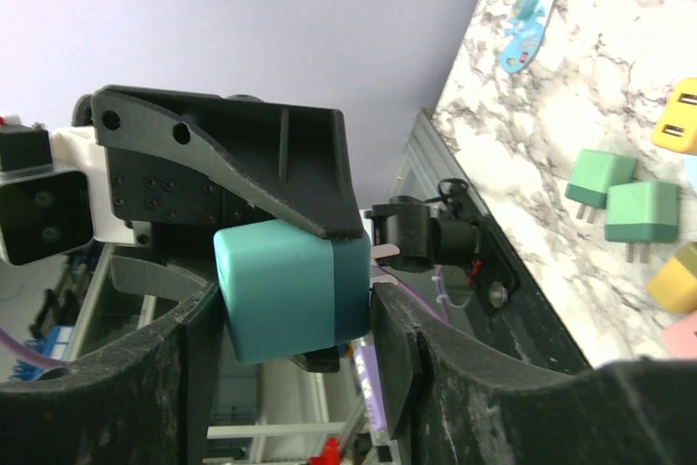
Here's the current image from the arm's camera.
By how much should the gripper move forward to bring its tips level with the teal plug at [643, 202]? approx. 13.2 cm
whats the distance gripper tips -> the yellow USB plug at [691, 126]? approx. 24.6 cm
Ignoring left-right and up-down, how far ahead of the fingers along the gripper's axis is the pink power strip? approx. 3.6 cm
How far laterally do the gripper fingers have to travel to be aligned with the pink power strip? right: 25.0 cm
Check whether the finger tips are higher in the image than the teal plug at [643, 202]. no
